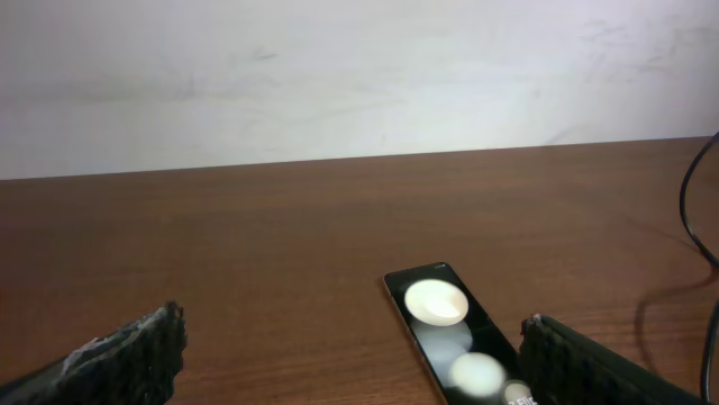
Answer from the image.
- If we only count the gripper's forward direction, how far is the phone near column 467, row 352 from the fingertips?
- roughly 0.134 m
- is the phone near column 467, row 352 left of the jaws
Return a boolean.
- false
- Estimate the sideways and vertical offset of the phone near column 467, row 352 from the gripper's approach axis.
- right by 0.085 m, then down by 0.158 m
